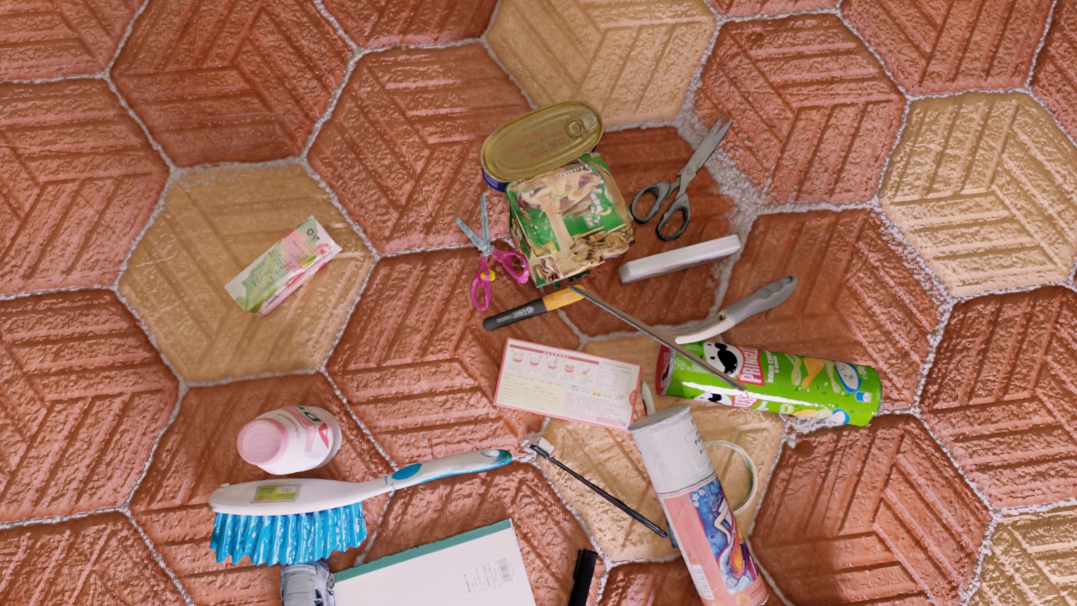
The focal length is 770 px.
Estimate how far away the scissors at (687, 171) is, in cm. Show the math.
Opposite edges: (732, 121), (655, 231)
Actual size across the view ≈ 15.9 cm
Apparent size = √((732 - 655)² + (231 - 121)²) = 134 px
Depth = focal length · actual size / apparent size = 770 · 15.9 / 134 = 91.4 cm
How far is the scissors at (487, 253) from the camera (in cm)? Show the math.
Opposite edges: (480, 201), (528, 278)
Actual size across the view ≈ 10.2 cm
Apparent size = √((528 - 480)² + (278 - 201)²) = 91 px
Depth = focal length · actual size / apparent size = 770 · 10.2 / 91 = 86.3 cm
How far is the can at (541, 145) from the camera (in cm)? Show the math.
Opposite edges: (481, 167), (601, 117)
Actual size across the view ≈ 15.0 cm
Apparent size = √((601 - 481)² + (167 - 117)²) = 130 px
Depth = focal length · actual size / apparent size = 770 · 15.0 / 130 = 88.8 cm
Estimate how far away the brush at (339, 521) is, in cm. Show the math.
Opposite edges: (209, 500), (513, 458)
Actual size across the view ≈ 31.9 cm
Apparent size = √((513 - 209)² + (500 - 458)²) = 307 px
Depth = focal length · actual size / apparent size = 770 · 31.9 / 307 = 80.0 cm
